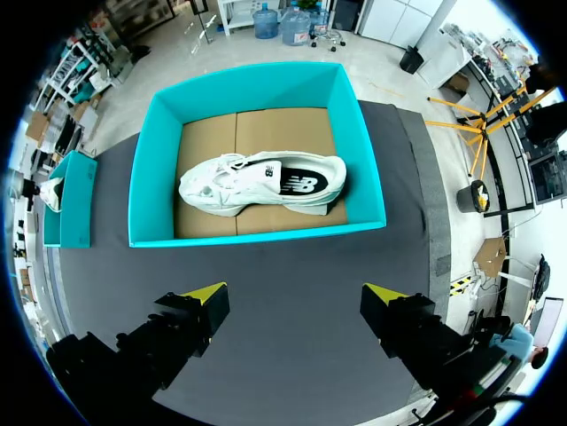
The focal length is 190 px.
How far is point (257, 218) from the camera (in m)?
0.344
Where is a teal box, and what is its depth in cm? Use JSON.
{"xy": [284, 84], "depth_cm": 29.5}
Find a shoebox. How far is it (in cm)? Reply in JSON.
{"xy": [288, 106], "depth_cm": 36.6}
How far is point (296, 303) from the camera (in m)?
0.334
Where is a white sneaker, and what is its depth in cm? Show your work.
Location: (302, 181)
Opposite edges: (262, 152), (263, 204)
Size in the image = √((263 - 262)² + (204 - 152)²) = 52 px
True size ≈ 7.6 cm
Depth = focal length · true size / size in the image = 190 · 7.6 / 52 = 27.8 cm
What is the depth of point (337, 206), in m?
0.353
